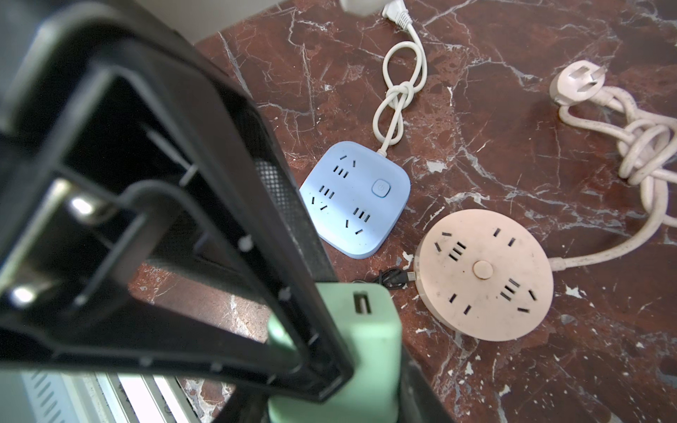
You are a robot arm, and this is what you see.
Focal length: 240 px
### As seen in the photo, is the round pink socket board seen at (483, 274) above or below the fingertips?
above

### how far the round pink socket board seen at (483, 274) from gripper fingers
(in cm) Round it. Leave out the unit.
16

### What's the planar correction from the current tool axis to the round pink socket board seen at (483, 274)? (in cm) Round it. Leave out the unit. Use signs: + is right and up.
(13, -4)

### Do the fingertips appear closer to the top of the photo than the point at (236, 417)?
yes

